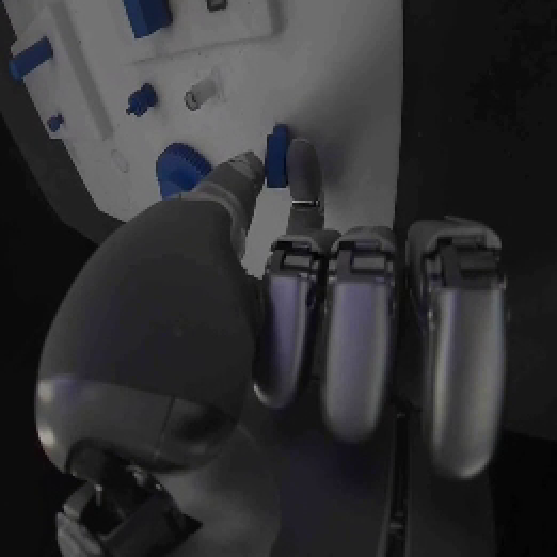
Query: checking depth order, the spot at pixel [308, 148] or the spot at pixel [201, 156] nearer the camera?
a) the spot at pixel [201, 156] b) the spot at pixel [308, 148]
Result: b) the spot at pixel [308, 148]
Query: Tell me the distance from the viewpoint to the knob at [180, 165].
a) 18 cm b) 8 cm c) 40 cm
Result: a) 18 cm
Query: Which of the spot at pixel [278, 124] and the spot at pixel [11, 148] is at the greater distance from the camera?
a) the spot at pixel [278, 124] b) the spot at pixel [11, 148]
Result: b) the spot at pixel [11, 148]
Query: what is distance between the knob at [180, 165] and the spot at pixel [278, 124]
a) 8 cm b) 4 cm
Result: a) 8 cm
